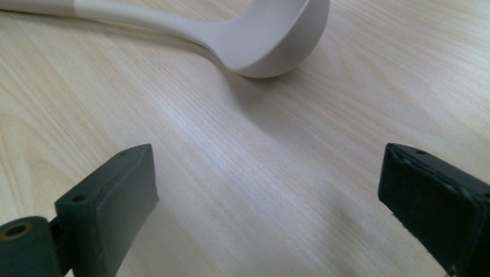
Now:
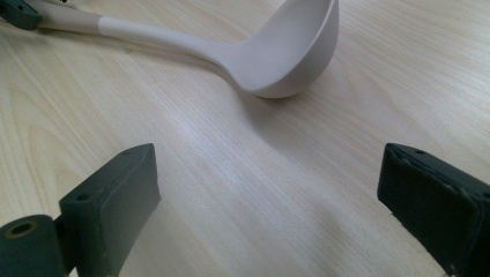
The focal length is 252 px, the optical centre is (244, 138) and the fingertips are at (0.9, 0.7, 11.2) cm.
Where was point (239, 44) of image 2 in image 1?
[225, 24]
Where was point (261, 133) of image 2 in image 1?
[250, 115]
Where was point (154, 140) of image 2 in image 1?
[136, 126]
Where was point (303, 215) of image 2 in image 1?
[296, 200]
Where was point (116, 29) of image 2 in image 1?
[94, 10]
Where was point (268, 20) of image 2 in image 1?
out of view
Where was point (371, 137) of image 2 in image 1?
[366, 117]
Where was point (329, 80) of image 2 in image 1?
[321, 59]
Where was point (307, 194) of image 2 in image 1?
[300, 178]
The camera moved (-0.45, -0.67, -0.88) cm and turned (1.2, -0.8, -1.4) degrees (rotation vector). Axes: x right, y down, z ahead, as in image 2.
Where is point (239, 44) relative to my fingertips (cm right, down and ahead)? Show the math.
Same point in image 1: (225, 24)
Lens distortion: small
With the camera's turn undone = (225, 24) rotated by (-1.2, 0.8, 1.4) degrees = (231, 30)
Parallax in y = 30 - 44 = -14 px
Pixels from centre = 30 - 138 = -108 px
Depth = (focal length × move down - pixels from centre × move ahead) / parallax = (252 × (-0.67) - (-108) × (-0.88)) / (-14) = (-168.84 - 95.04) / (-14) = -263.88 / (-14) = 18.8 cm
Right of the camera = (x - centre x) × depth / focal length = (239 - 244) × 18.8 / 252 = -0.4 cm
Down from the camera = (y - centre y) × depth / focal length = (44 - 138) × 18.8 / 252 = -7.0 cm
Offset = (right, down, depth) - fingertips = (-0.4, -7.0, 18.8) - (0.9, 0.7, 11.2) = (-1.3, -7.7, 7.6) cm
Would the fingertips close on that exact spot? no
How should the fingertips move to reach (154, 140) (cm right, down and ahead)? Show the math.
Same point in image 1: (136, 126)
Lens distortion: small
With the camera's turn undone = (136, 126) rotated by (-1.2, 0.8, 1.4) degrees = (140, 129)
Parallax in x = 140 - 154 = -14 px
Pixels from centre = 140 - 244 = -104 px
Depth = (focal length × move right - pixels from centre × move ahead) / parallax = (252 × (-0.45) - (-104) × (-0.88)) / (-14) = (-113.4 - 91.52) / (-14) = -204.92 / (-14) = 14.6 cm
Right of the camera = (x - centre x) × depth / focal length = (154 - 244) × 14.6 / 252 = -5.2 cm
Down from the camera = (y - centre y) × depth / focal length = (140 - 138) × 14.6 / 252 = 0.1 cm
Offset = (right, down, depth) - fingertips = (-5.2, 0.1, 14.6) - (0.9, 0.7, 11.2) = (-6.1, -0.6, 3.4) cm
Would the fingertips close on that exact spot? no
